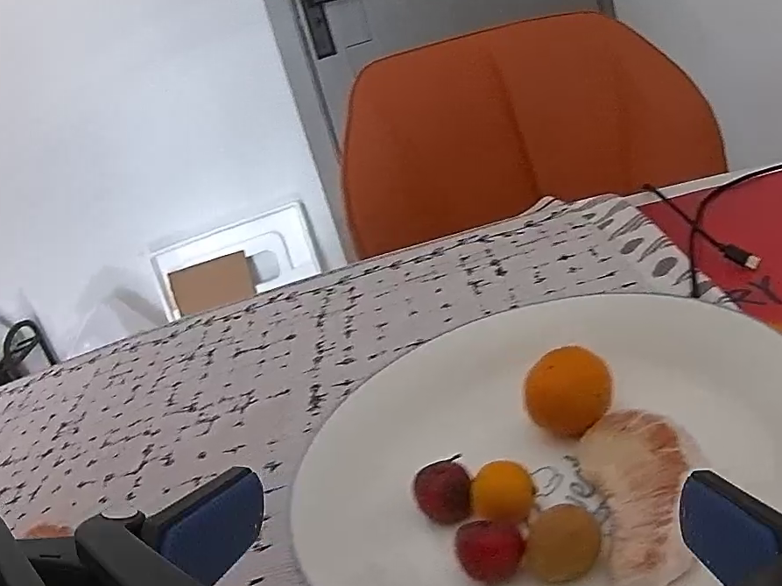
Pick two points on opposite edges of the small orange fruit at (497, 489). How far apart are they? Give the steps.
Real size ≈ 2.4 cm
Edge pixels: (470, 486), (535, 495)
Size in the image = √((535 − 470)² + (495 − 486)²) = 66 px
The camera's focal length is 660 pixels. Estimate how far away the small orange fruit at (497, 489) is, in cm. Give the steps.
Depth = focal length × real size / size in the image = 660 × 2.4 / 66 = 24.0 cm
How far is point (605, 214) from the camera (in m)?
0.510
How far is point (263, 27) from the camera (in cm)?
150.5
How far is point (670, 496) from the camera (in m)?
0.210
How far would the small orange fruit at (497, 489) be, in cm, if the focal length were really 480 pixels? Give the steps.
Depth = focal length × real size / size in the image = 480 × 2.4 / 66 = 17.5 cm
